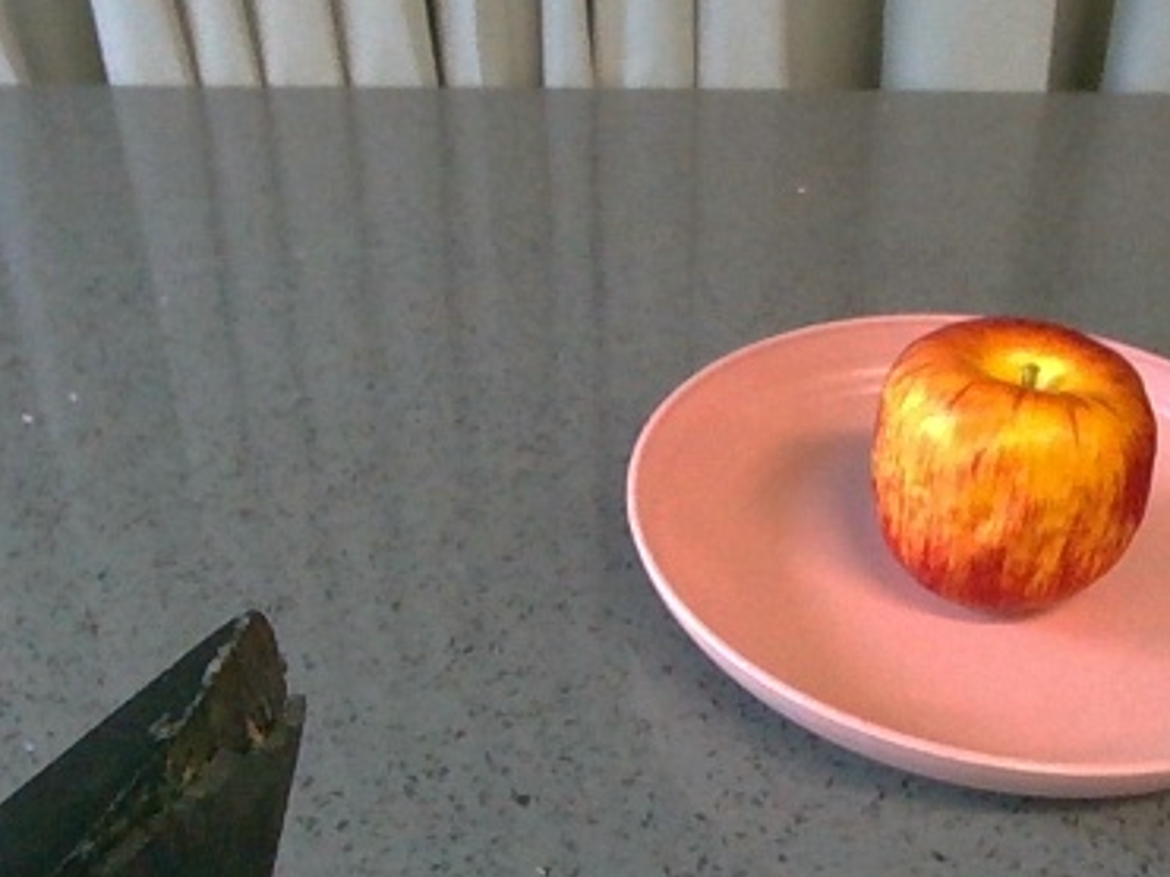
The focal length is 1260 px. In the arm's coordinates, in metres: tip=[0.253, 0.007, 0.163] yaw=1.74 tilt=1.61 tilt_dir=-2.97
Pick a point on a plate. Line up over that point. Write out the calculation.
Plate: pixel (758, 541)
Where the gripper would land: below the image
Error right in the image ~ 0.017 m
Error up in the image ~ 0.206 m
Image right, in the arm's axes = (cos(yaw), sin(yaw)) = (cos(1.74), sin(1.74)) = (-0.168, 0.986)
Image up, in the arm's axes = (-sin(yaw), cos(yaw)) = (-0.986, -0.168)
Move = error right * image right + error up * image up = 0.017 * (-0.168, 0.986) + 0.206 * (-0.986, -0.168) = (-0.206, -0.018) m
Goal = tip + move = (0.253, 0.007) + (-0.206, -0.018) = (0.047, -0.011) m
Distance to move = sqrt((-0.206)**2 + (-0.018)**2) = 0.207 m
Already lined up (within 0.02 m)? 0.207 >= 0.02, so no
